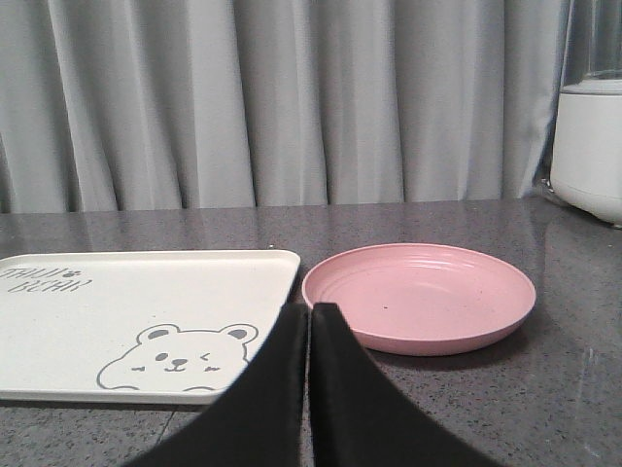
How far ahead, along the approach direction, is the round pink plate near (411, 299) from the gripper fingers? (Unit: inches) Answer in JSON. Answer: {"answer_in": 11.3}
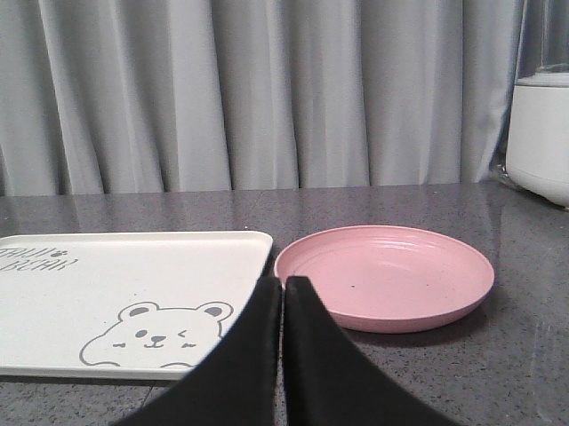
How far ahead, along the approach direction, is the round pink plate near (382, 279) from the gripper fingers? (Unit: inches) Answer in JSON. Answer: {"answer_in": 10.8}
